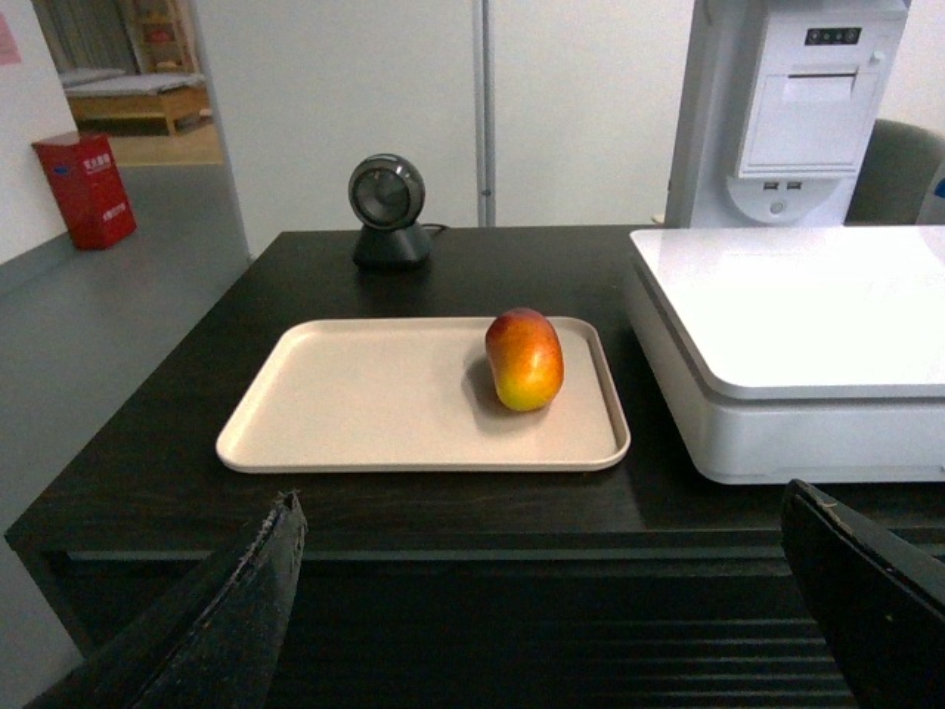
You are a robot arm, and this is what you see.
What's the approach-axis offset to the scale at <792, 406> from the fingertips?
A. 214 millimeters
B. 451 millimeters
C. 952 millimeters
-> A. 214 millimeters
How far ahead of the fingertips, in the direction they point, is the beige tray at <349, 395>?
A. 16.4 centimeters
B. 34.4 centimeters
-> B. 34.4 centimeters
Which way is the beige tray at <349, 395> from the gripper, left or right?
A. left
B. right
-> A. left
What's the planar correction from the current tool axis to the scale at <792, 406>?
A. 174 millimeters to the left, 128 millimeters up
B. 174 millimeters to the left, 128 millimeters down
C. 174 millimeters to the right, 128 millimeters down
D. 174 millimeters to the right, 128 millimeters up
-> C. 174 millimeters to the right, 128 millimeters down
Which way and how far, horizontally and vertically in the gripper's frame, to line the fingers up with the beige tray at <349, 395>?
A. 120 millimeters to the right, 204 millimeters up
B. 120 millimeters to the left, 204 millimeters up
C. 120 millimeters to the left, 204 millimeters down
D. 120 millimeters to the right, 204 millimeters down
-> C. 120 millimeters to the left, 204 millimeters down
